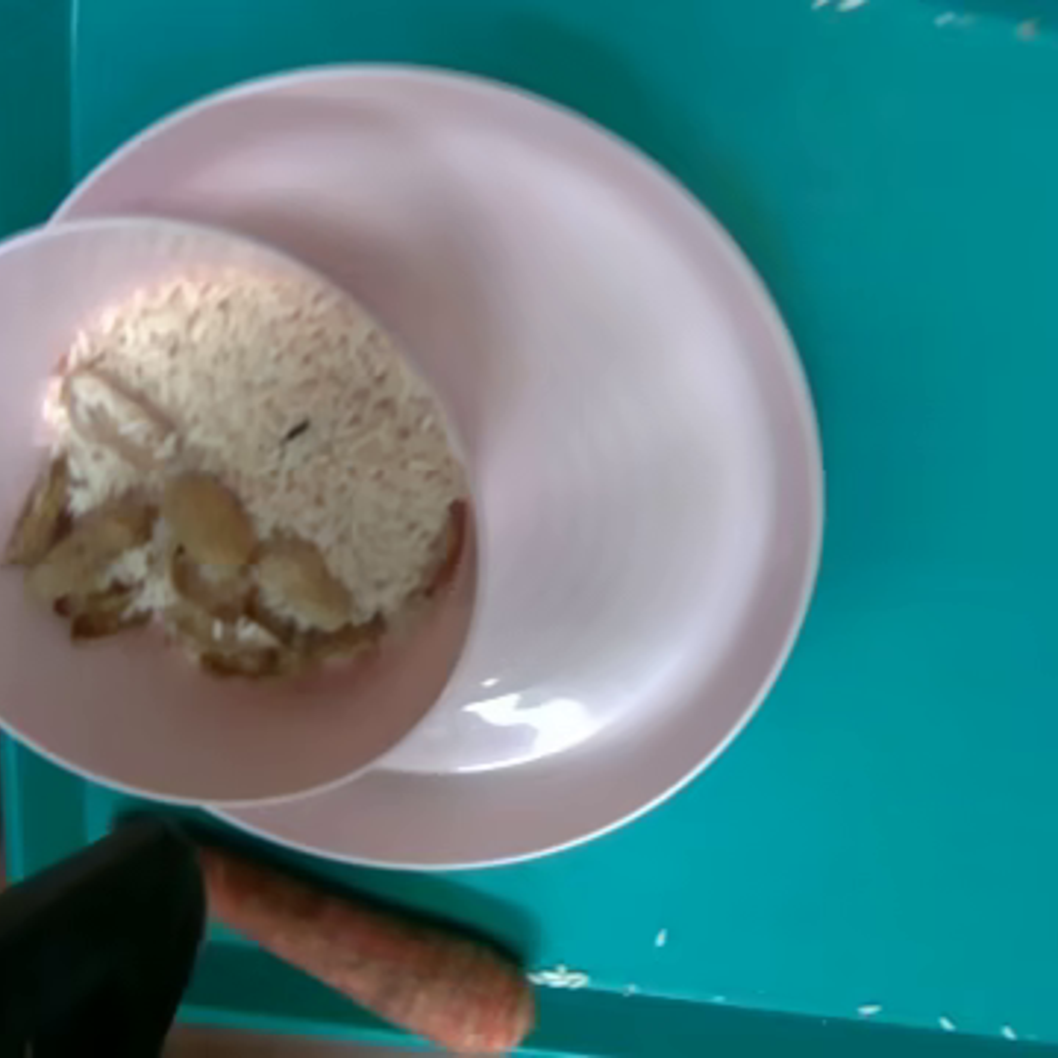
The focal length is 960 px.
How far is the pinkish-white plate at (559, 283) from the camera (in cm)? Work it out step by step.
True span ~ 18.6 cm
Edge pixels: (370, 69), (578, 837)
Apparent span = sqrt((578 - 370)**2 + (837 - 69)**2) = 796 px
Depth = focal length * true span / apparent span = 960 * 18.6 / 796 = 22.4 cm
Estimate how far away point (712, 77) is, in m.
0.20
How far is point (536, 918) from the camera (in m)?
0.28
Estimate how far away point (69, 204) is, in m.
0.19
